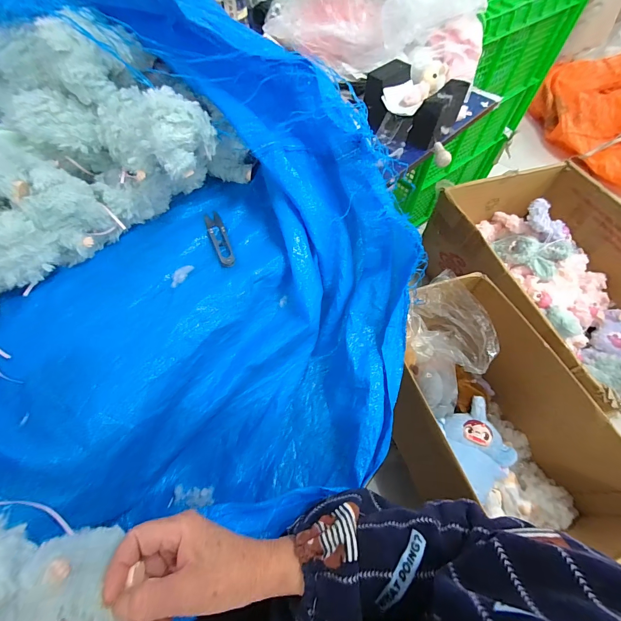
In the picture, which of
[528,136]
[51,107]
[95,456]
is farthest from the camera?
[528,136]

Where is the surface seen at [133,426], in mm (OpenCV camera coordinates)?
(-180, 118, 317)

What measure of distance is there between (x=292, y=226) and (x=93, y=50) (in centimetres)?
29.8

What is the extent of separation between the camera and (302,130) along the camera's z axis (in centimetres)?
42.7

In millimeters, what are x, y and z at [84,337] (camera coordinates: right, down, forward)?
(-249, 29, 344)

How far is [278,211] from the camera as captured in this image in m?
0.409

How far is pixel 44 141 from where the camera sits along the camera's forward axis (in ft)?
1.243

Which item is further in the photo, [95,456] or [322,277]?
[322,277]

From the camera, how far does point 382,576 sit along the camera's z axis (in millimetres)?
247

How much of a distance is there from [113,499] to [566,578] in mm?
398

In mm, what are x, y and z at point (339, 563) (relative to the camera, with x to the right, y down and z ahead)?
(22, 190, 234)

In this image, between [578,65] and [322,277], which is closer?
[322,277]

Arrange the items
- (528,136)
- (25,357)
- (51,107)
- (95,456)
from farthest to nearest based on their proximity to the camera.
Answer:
(528,136)
(51,107)
(25,357)
(95,456)

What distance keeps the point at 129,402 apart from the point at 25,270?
0.648 ft

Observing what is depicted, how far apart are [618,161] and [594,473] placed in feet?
4.340

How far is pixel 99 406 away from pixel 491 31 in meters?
0.965

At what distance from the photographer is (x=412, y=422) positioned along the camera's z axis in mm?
606

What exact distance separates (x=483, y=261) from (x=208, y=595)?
0.845 metres

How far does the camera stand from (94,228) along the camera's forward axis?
1.259ft

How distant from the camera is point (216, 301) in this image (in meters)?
0.370

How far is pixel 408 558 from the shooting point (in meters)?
0.251

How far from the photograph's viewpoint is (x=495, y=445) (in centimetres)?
70.2

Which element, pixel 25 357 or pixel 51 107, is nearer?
pixel 25 357
